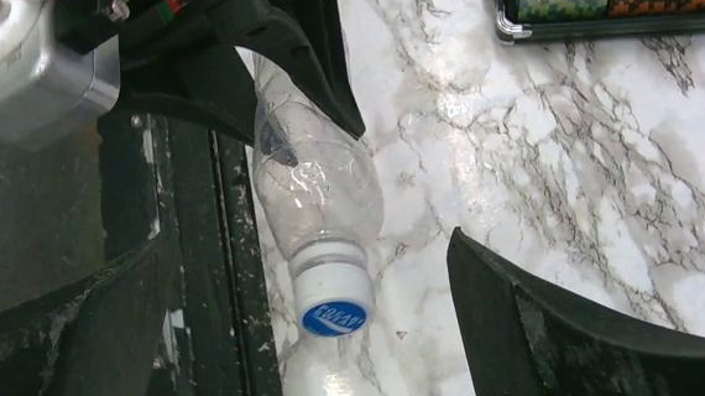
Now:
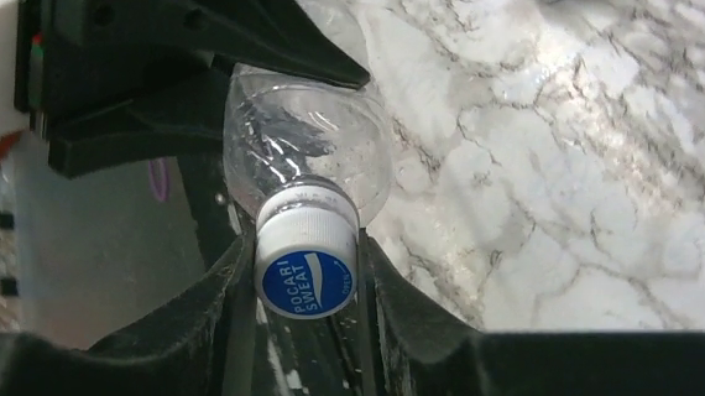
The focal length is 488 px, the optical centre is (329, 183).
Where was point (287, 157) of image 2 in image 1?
moved
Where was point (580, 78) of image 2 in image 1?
[510, 118]
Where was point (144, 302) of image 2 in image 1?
[14, 206]
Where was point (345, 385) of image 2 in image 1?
[231, 332]
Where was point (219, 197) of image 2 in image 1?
[136, 119]
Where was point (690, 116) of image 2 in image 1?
[580, 177]
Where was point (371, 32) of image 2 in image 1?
[340, 9]
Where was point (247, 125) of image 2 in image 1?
moved
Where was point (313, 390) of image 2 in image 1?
[195, 331]
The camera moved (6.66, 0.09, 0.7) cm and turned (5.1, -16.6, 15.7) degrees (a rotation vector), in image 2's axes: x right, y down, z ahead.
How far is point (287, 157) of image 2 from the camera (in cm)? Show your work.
Match in image 1: it moved, so can't triangulate
Depth by eye ~ 17.0 cm
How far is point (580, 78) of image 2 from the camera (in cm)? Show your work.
Match in image 1: (510, 118)
Lens distortion: small
With the camera's turn undone = (510, 118) rotated by (-5.1, 16.6, -15.7) degrees = (666, 80)
Shift in x = 666 - 580 = 86 px
Pixels from centre = 666 - 329 = 337 px
Depth = (focal length * move right - pixels from centre * move ahead) / shift = (488 * 6.66 - 337 * 0.7) / 86 = (3250.08 - 235.9) / 86 = 3014.18 / 86 = 35.0 cm
